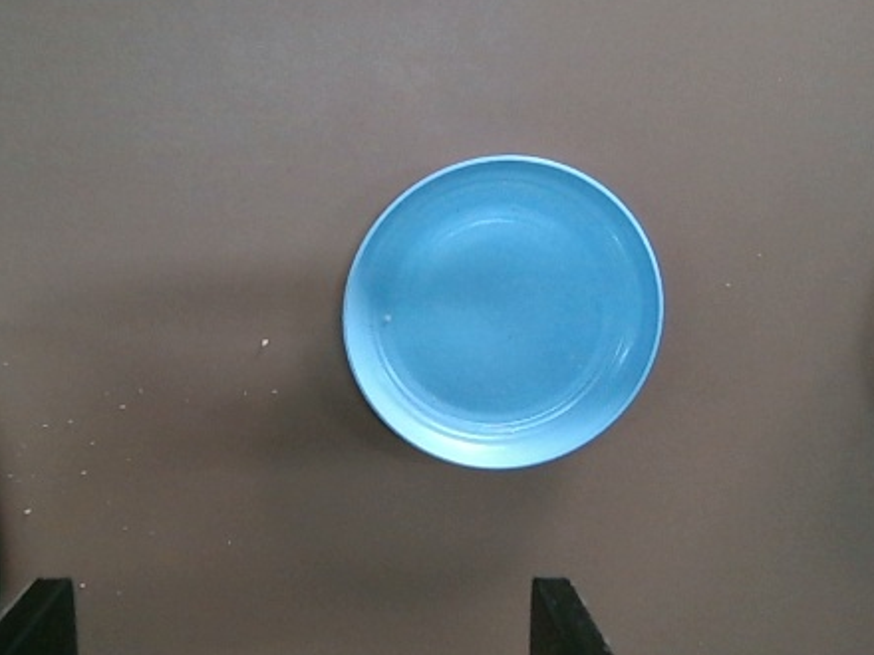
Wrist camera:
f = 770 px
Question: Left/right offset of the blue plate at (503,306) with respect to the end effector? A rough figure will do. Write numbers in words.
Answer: eleven centimetres to the right

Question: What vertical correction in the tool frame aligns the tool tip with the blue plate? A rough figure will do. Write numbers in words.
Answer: three centimetres up

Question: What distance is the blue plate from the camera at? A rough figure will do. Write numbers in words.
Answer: forty-nine centimetres

